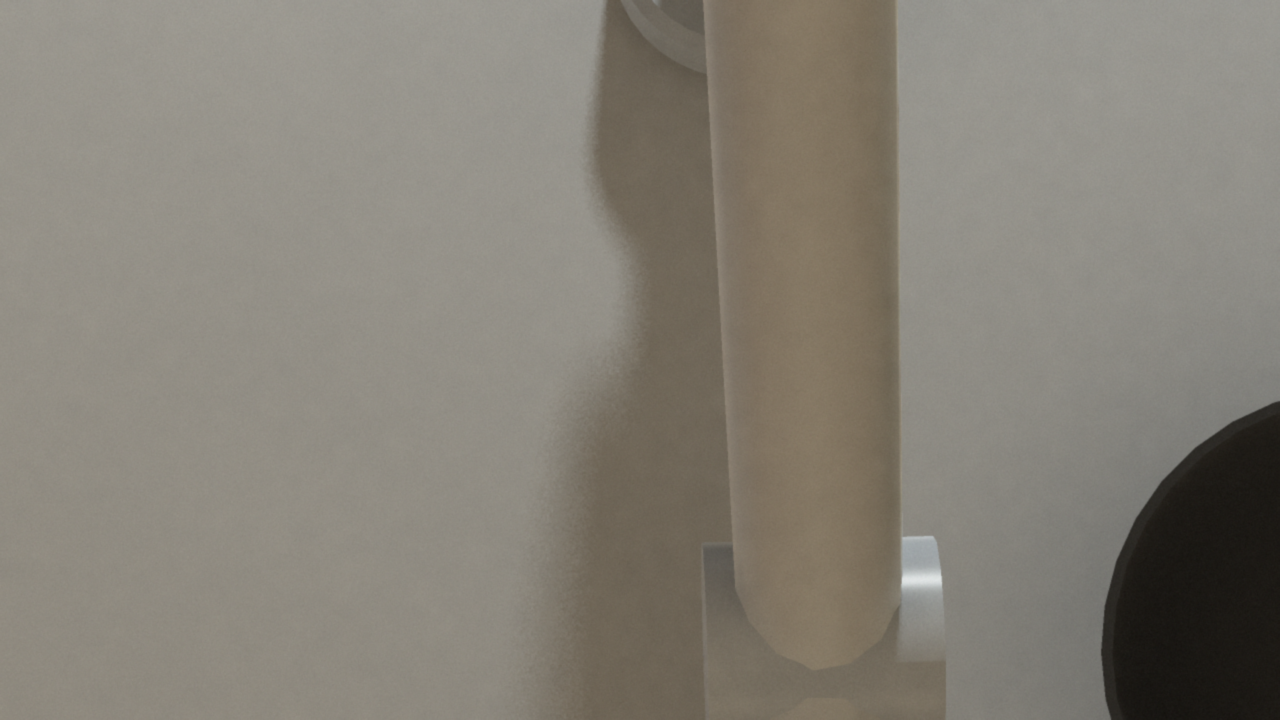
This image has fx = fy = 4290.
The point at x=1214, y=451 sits 1.14 m from the camera.
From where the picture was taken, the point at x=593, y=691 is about 1.18 m away.
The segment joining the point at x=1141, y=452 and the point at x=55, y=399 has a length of 0.30 m.
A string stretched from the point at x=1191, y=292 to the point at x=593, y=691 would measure 0.20 m.
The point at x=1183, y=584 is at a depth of 1.17 m.
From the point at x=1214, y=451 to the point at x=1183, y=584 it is 0.05 m.
